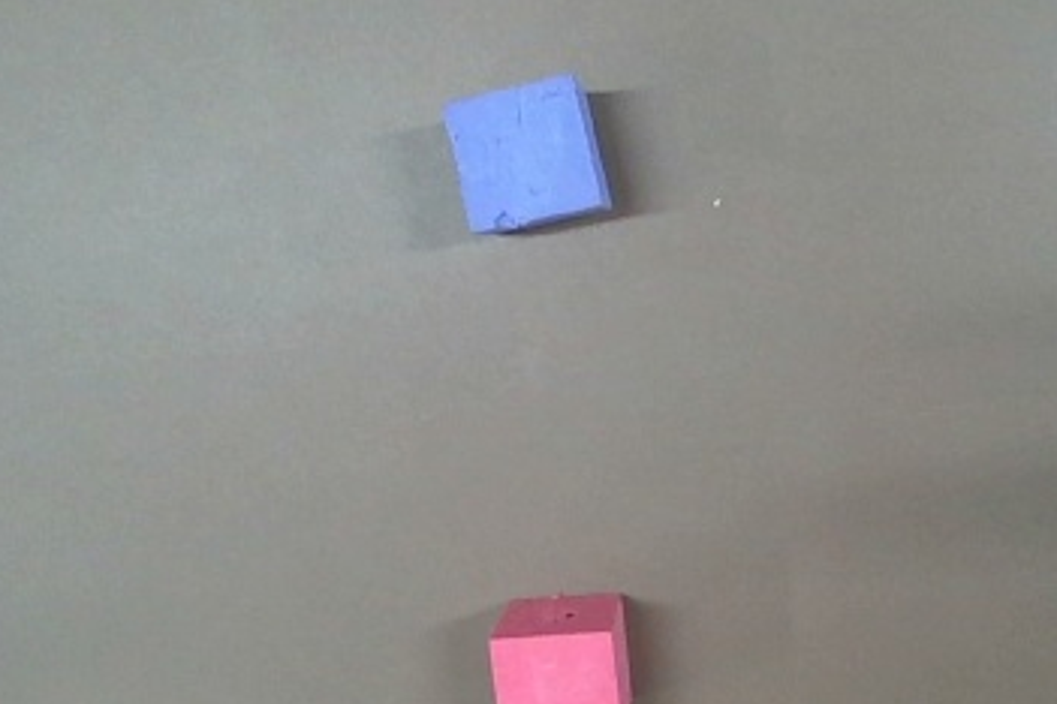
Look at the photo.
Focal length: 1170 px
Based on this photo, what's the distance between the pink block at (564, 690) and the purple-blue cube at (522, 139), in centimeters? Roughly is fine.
26
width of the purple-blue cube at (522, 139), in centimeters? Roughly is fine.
6
